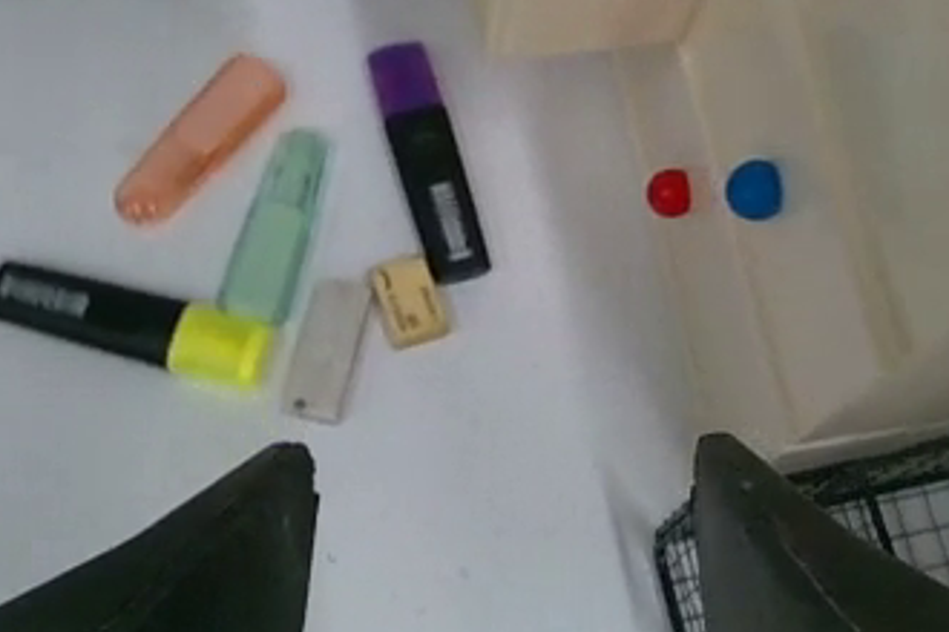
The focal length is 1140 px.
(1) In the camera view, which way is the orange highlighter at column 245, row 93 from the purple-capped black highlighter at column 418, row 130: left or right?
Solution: left
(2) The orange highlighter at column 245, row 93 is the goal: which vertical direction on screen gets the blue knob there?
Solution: up
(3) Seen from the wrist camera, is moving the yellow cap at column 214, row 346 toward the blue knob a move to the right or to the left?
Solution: right
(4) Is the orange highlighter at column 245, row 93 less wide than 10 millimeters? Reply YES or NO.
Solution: NO
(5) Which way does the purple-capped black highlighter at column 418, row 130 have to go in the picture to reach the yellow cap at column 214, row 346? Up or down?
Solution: down
